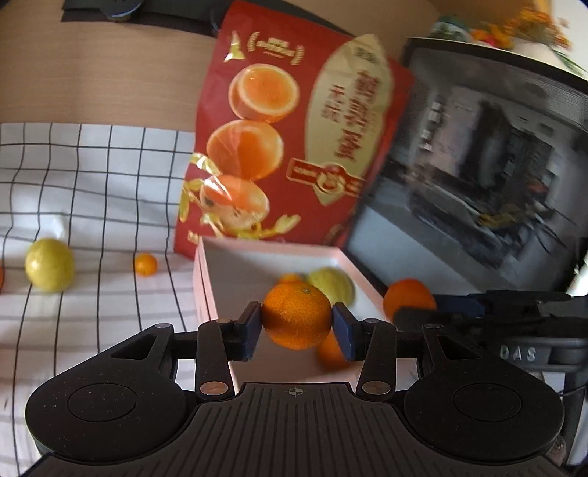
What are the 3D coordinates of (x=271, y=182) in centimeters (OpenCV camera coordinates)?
(-2.8, -7.1, 32.5)

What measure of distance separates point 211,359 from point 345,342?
59 mm

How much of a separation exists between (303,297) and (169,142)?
1.022ft

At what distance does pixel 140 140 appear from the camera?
1.020 ft

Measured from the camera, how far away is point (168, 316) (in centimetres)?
26.9

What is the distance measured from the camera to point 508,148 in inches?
10.76

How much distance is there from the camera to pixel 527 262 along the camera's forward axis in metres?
0.29

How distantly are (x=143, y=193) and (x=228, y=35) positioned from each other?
0.799 feet

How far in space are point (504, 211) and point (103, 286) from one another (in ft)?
1.68

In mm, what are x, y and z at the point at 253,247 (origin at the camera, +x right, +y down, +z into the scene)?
(-50, 6, 335)

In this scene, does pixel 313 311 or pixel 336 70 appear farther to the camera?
pixel 336 70

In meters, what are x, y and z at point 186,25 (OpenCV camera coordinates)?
(-0.140, -0.281, 0.253)

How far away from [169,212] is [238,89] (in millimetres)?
204

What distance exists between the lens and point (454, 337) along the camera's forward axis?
0.255 feet

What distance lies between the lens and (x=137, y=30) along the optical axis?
0.23 m

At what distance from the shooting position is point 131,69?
256 millimetres

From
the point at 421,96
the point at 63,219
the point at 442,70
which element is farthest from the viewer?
the point at 421,96

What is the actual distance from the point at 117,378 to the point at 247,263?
0.28 metres

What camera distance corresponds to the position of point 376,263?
42.6 centimetres

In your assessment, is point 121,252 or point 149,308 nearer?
point 149,308

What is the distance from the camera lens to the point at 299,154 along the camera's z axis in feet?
1.05

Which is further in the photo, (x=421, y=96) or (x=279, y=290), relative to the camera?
(x=421, y=96)

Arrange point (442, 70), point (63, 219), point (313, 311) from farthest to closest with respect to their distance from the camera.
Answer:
point (442, 70) > point (63, 219) > point (313, 311)
